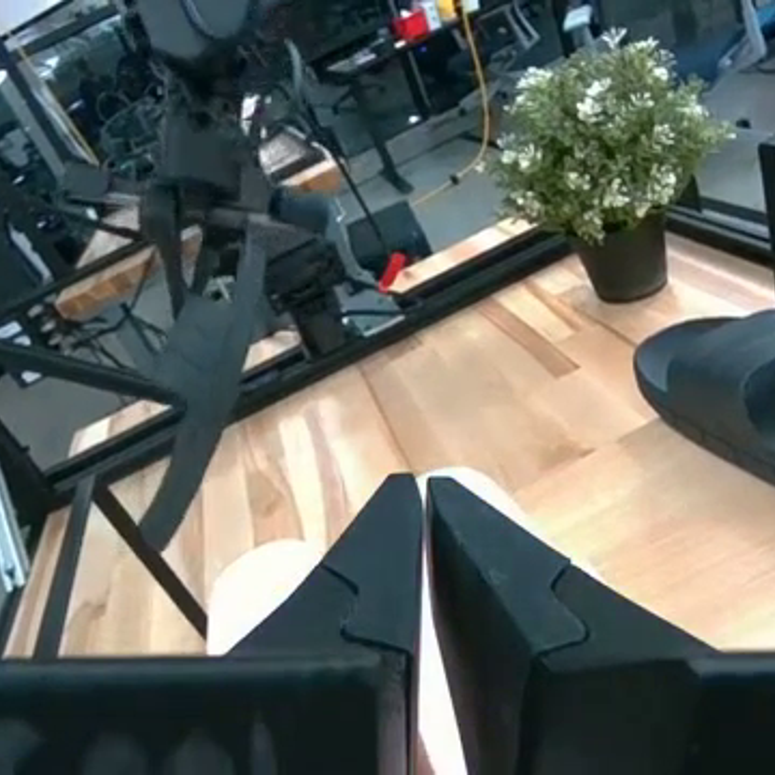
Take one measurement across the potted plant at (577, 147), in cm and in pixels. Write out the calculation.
Actual size ≈ 15.3 cm
Opposite edges: (511, 118), (680, 193)
Apparent size = √((680 − 511)² + (193 − 118)²) = 185 px
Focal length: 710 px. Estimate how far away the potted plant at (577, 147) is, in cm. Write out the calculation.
Depth = focal length × actual size ÷ apparent size = 710 × 15.3 ÷ 185 = 58.7 cm
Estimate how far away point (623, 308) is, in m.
0.650
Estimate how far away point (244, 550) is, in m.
0.577
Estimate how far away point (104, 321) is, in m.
1.780
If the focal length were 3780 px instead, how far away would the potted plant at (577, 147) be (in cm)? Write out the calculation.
Depth = focal length × actual size ÷ apparent size = 3780 × 15.3 ÷ 185 = 312.6 cm
